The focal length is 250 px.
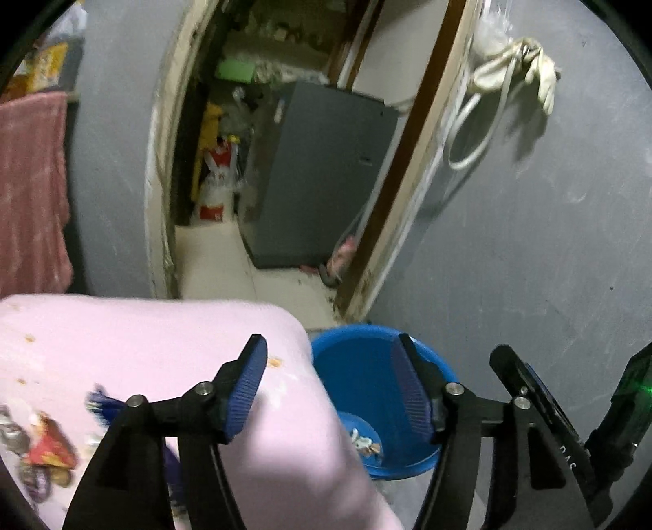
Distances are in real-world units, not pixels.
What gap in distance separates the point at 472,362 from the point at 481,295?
0.208m

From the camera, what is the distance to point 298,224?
107.0cm

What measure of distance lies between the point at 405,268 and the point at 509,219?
1.438ft

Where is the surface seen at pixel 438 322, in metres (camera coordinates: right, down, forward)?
(0.374, 0.162, 0.774)

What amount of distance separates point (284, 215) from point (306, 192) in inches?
5.20

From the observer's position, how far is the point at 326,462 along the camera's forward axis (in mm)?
148

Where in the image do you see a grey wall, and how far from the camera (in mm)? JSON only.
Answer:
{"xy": [529, 244], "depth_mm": 492}

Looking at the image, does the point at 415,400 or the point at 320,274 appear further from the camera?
the point at 320,274

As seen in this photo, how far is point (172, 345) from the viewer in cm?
19.1

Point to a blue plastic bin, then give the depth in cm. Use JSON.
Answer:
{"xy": [366, 367], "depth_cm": 46.0}

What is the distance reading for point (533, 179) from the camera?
0.461 meters

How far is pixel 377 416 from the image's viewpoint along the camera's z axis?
0.498 meters

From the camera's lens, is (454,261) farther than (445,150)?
Yes

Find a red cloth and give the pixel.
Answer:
(28, 184)

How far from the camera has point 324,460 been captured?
0.149 meters

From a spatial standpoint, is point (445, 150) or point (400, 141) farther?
point (400, 141)

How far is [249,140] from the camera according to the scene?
1.282 metres

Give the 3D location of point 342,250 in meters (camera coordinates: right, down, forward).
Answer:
(0.071, -0.112, 1.184)

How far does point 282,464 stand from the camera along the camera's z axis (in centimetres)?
13.8

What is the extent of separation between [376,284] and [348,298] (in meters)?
0.151
